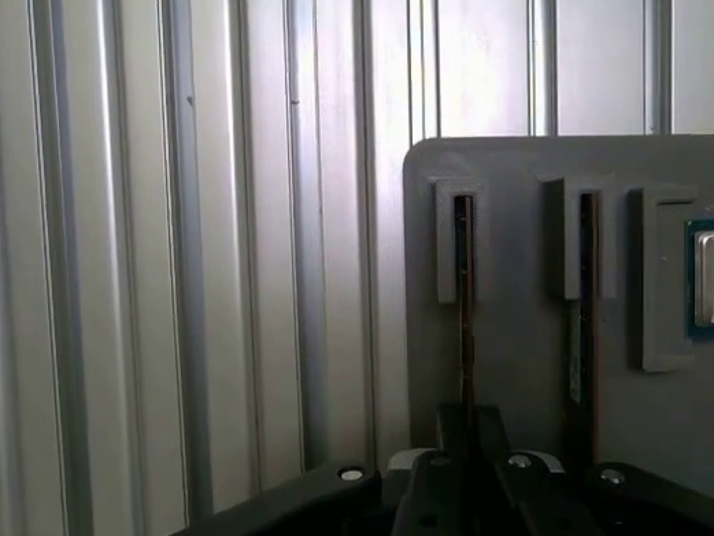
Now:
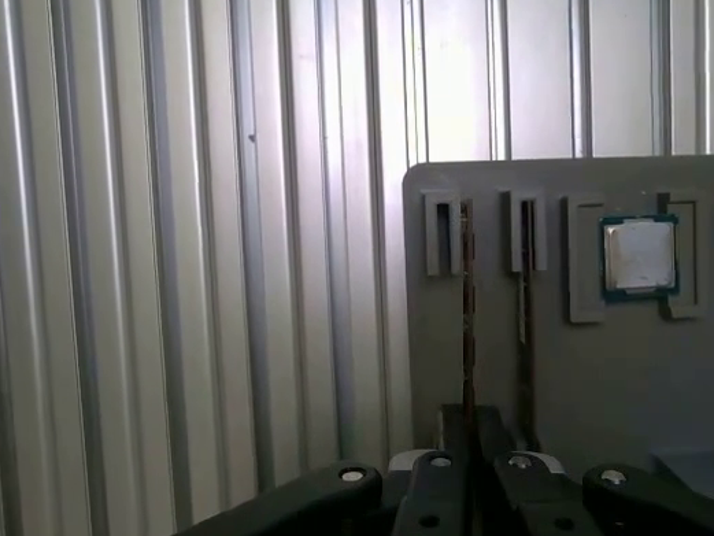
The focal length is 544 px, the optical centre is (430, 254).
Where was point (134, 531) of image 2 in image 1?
out of view
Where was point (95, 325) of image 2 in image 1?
out of view
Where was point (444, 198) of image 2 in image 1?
[464, 187]
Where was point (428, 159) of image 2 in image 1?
[439, 132]
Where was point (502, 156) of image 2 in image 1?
[543, 127]
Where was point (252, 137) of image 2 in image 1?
[190, 98]
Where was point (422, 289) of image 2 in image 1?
[428, 318]
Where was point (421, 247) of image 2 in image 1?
[427, 257]
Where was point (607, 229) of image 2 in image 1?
[700, 237]
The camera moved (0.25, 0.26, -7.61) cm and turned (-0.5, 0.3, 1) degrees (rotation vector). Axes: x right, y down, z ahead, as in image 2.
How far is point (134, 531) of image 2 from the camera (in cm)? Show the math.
In image 1: out of view, so can't triangulate
Estimated depth ≈ 25.8 cm
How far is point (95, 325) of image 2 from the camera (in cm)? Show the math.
In image 1: out of view, so can't triangulate
Estimated depth ≈ 25.2 cm
